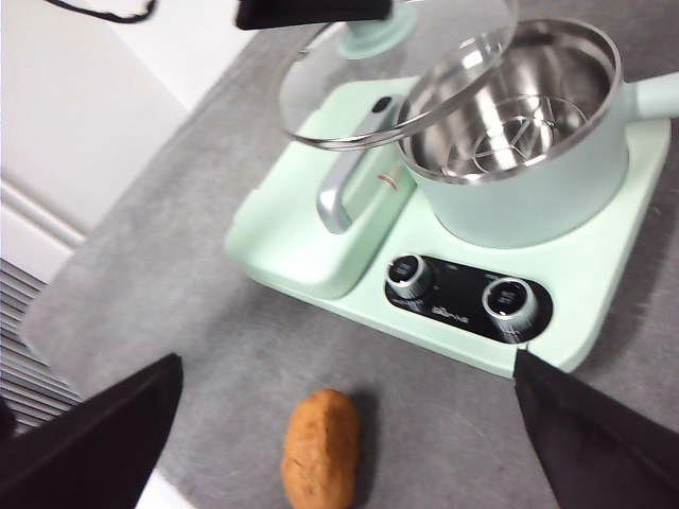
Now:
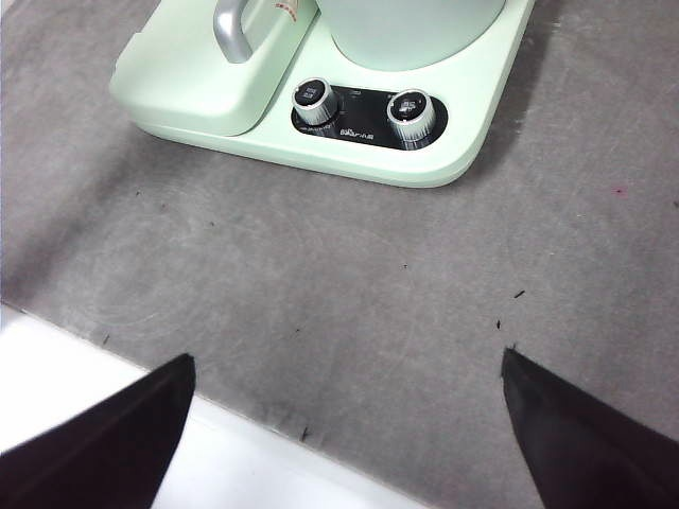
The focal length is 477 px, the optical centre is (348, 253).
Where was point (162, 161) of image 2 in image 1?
[265, 304]
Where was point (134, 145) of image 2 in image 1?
[243, 284]
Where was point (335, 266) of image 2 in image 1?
[422, 453]
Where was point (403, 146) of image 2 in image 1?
[502, 337]
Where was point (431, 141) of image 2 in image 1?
[534, 334]
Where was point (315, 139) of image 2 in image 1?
[407, 314]
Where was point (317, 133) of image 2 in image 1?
[410, 306]
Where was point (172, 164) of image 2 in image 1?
[273, 308]
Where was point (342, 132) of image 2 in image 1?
[435, 309]
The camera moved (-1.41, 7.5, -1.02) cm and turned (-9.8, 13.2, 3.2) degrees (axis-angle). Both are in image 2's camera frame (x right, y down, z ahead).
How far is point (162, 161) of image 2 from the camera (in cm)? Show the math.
In image 1: (265, 304)
Lens distortion: small
With the camera's turn undone = (265, 304) rotated by (9.8, -13.2, -3.2) degrees = (146, 231)
Parallax in y = 231 - 161 = 70 px
Pixels from centre = 231 - 253 = -22 px
Depth = (focal length × move down - pixels from centre × move ahead) / parallax = (477 × 7.5 - (-22) × (-1.02)) / 70 = (3577.5 - 22.44) / 70 = 3555.06 / 70 = 50.8 cm
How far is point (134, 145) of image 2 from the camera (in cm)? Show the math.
In image 1: (243, 284)
Lens distortion: small
With the camera's turn undone = (243, 284) rotated by (9.8, -13.2, -3.2) degrees = (118, 211)
Parallax in y = 211 - 145 = 66 px
Pixels from centre = 211 - 253 = -42 px
Depth = (focal length × move down - pixels from centre × move ahead) / parallax = (477 × 7.5 - (-42) × (-1.02)) / 66 = (3577.5 - 42.84) / 66 = 3534.66 / 66 = 53.6 cm
